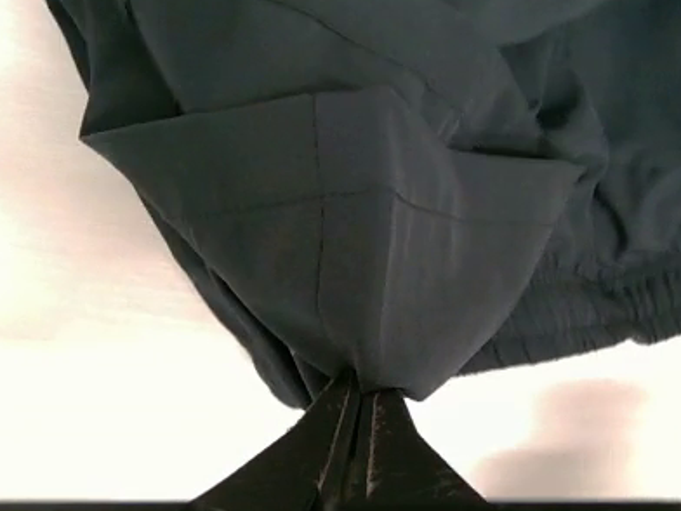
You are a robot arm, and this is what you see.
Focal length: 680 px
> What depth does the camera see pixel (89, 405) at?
0.322 m
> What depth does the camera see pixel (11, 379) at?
0.307 m
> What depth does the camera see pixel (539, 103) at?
0.280 m
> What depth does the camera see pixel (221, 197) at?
0.220 m
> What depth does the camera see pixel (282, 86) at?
0.233 m
